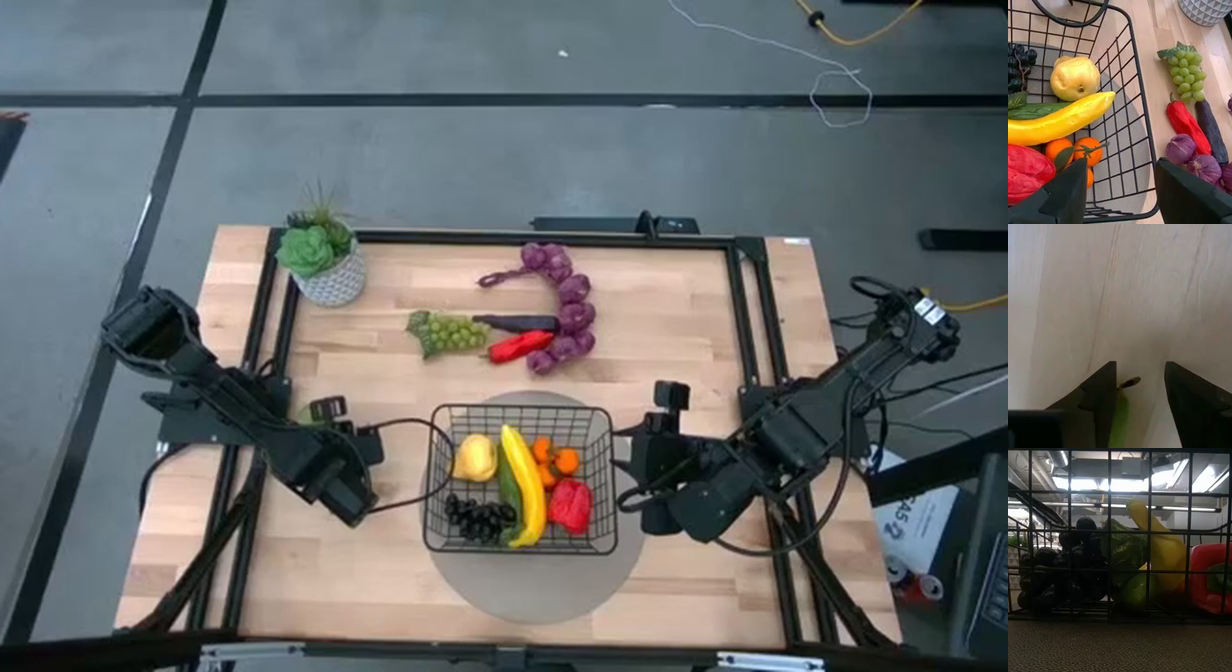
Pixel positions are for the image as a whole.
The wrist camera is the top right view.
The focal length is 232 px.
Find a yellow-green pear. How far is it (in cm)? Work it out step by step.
Pixel: (1074, 77)
Opposite edges: (1049, 78), (1100, 78)
Size in the image = 1100 - 1049 = 51 px
Real size ≈ 7.6 cm
Depth = focal length · real size / size in the image = 232 · 7.6 / 51 = 34.6 cm
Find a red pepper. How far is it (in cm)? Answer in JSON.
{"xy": [1015, 173], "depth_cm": 25.1}
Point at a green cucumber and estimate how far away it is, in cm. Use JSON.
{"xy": [1033, 109], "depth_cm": 30.8}
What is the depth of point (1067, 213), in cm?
6.4
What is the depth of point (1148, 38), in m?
0.514
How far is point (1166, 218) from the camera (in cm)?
9.3
